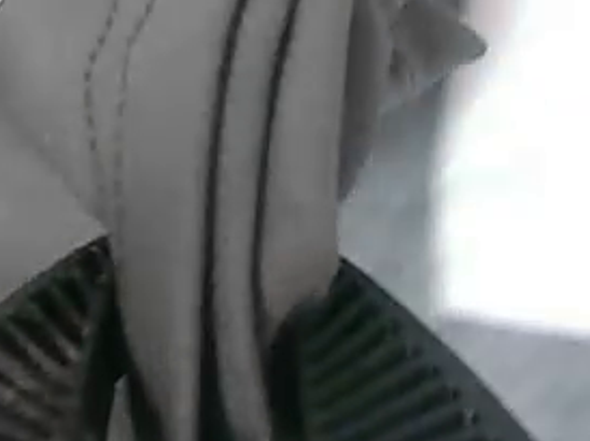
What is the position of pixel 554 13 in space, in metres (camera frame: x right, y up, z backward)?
(0.056, 0.045, -0.211)

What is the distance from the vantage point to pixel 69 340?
109 millimetres

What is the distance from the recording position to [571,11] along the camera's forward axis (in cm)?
21.0

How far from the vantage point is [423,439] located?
0.10 meters

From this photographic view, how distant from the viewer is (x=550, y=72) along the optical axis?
214 millimetres

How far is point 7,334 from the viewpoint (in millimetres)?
106

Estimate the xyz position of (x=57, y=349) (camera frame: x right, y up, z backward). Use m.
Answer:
(-0.026, -0.014, -0.107)

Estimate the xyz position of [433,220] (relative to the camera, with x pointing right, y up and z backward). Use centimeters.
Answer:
(3.3, 0.0, -23.9)

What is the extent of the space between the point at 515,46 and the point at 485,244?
4.5cm

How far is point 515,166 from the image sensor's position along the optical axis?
0.719 ft

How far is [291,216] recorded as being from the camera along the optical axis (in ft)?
0.39

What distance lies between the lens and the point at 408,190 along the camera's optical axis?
0.24 metres

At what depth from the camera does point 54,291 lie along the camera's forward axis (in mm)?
115
